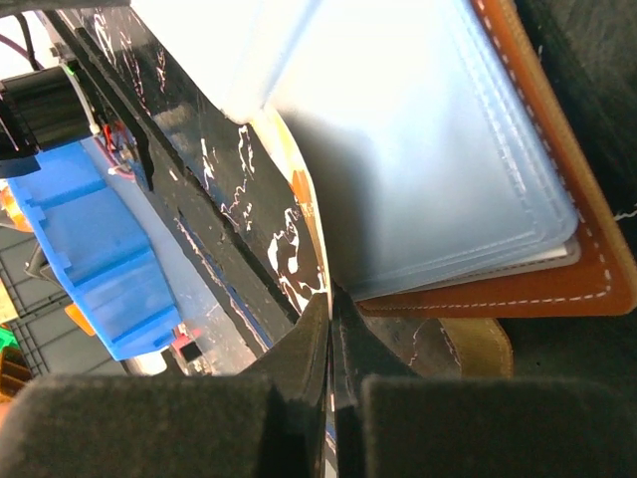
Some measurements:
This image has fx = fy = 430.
- What is the distance between the camera and the point at column 635, row 83? Report lengths in centimeters. Tell me briefly.
- Somewhere near 6.0 cm.
- What is the distance between the camera and the point at column 223, row 30? Report lengths in centimeters. Tell me briefly.
- Somewhere near 11.8 cm.
- What is the distance between the camera and the point at column 337, row 64? Report lengths in centimeters. Tell me briefly.
- Somewhere near 9.9 cm.
- What is the distance between the camera and the point at column 58, row 47? Report lengths in centimeters. Tell me briefly.
- Somewhere near 42.1 cm.
